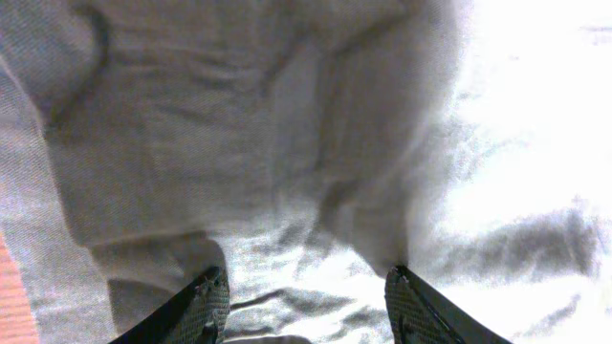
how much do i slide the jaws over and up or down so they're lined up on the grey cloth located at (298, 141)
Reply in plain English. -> Just 2 mm left and 39 mm up.
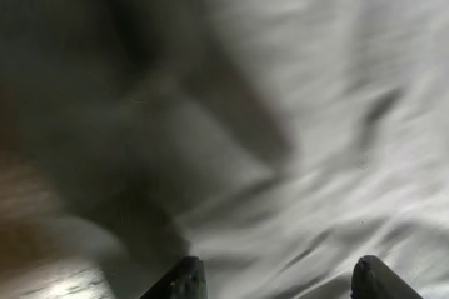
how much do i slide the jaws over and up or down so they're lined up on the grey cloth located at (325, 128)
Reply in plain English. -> Just 15 mm right and 15 mm up.
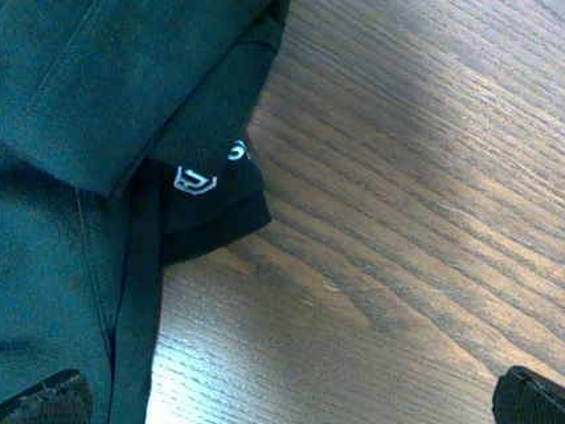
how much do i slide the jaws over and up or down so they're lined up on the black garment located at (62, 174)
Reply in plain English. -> Just 81 mm left and 27 mm up.
